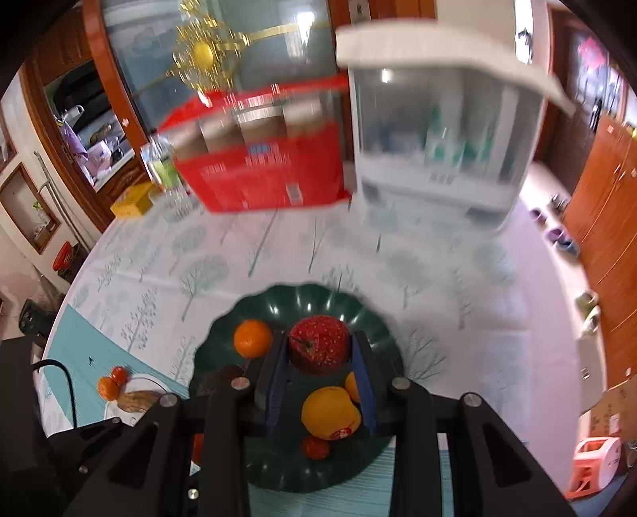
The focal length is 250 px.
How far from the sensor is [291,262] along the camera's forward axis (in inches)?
14.01

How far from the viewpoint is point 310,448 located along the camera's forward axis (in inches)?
7.37

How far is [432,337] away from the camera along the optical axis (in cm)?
25.8

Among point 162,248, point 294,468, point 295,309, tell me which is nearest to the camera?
point 294,468

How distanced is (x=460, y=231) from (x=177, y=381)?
479mm

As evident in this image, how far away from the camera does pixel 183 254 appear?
406 mm

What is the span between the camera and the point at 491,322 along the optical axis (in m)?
0.252

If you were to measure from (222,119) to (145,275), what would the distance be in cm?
32.6

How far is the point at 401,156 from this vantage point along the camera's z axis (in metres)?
0.284

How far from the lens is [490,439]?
0.048 meters

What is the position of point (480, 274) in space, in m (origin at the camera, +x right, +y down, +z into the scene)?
(0.232, 0.001, 0.295)

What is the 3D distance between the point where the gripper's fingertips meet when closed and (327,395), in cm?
10.0

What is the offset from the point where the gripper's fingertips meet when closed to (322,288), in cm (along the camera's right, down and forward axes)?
(0.3, -1.8, 16.2)

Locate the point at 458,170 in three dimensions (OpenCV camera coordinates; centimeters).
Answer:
(17.9, -13.2, 25.6)

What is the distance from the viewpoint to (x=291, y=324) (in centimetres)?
28.8

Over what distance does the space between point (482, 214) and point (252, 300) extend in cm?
35.9

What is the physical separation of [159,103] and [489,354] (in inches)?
35.56

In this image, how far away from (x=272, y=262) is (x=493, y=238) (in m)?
0.363

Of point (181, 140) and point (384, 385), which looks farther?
point (181, 140)

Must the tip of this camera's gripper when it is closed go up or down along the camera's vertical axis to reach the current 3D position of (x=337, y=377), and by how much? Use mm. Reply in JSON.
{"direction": "down", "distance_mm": 74}

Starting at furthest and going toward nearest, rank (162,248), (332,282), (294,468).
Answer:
(162,248), (332,282), (294,468)

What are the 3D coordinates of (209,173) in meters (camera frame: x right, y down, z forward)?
(-0.186, -0.170, 0.356)

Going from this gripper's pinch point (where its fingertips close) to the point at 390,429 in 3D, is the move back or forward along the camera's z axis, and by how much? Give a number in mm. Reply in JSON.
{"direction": "back", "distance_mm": 64}

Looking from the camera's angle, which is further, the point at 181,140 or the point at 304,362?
the point at 181,140

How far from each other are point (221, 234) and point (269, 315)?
21.3cm

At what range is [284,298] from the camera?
29.6 cm

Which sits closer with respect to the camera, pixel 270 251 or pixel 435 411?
pixel 435 411
